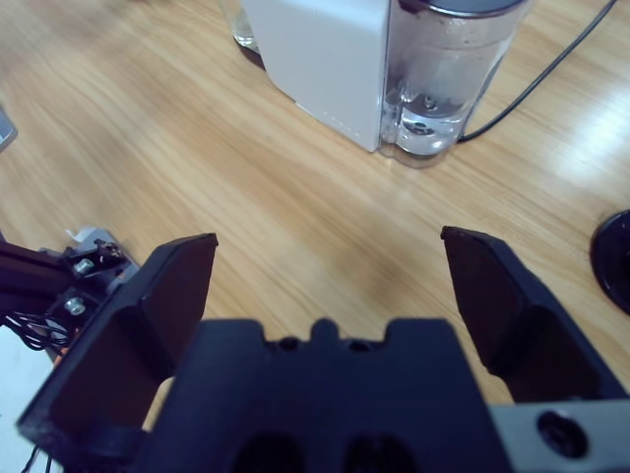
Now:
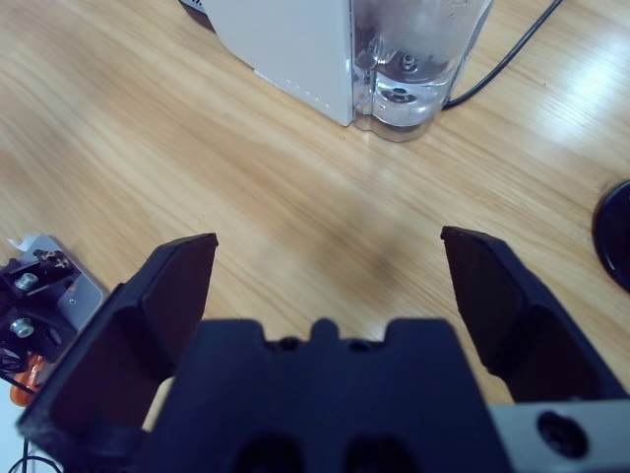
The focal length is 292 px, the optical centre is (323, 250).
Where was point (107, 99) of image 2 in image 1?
[166, 118]
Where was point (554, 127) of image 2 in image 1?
[556, 162]
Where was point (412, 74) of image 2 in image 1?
[432, 111]
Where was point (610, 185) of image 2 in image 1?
[607, 215]
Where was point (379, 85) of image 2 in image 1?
[403, 119]
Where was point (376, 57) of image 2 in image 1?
[402, 96]
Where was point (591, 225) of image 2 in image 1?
[589, 248]
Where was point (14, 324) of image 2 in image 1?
[68, 303]
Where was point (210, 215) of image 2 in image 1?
[248, 221]
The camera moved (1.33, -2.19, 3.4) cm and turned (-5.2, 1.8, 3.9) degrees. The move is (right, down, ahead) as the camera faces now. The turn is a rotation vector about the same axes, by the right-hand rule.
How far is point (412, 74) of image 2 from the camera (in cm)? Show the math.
Same point in image 1: (432, 111)
Lens distortion: small
With the camera's turn undone = (432, 111) rotated by (5.2, -1.8, -3.9) degrees = (416, 71)
Parallax in x = 416 - 412 = 4 px, too small to triangulate
Depth by eye ≈ 20.2 cm
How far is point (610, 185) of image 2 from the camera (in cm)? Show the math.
Same point in image 1: (607, 215)
Lens distortion: too large to triangulate
Depth by eye ≈ 25.2 cm
